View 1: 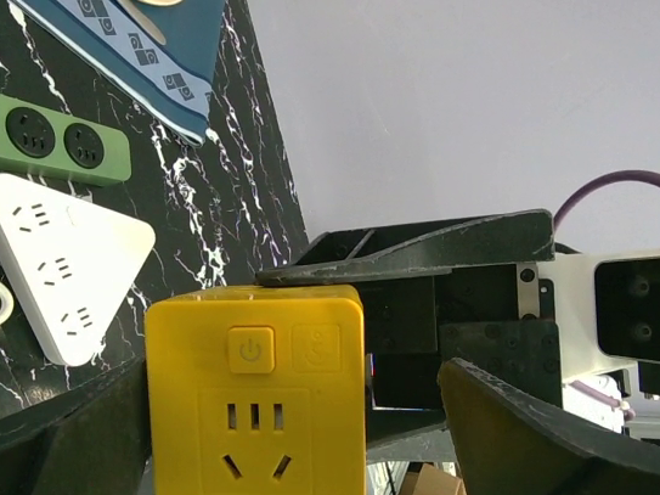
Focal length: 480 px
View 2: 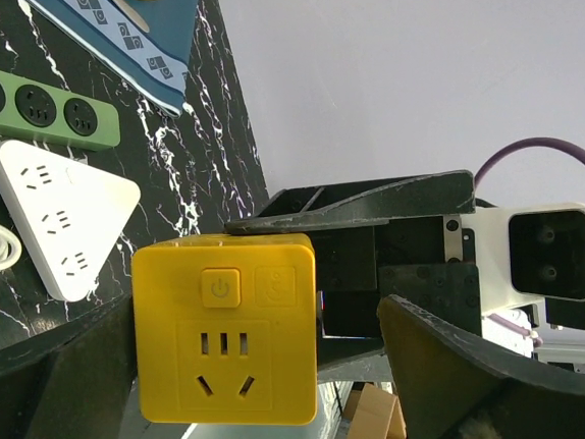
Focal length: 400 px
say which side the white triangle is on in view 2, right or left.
left
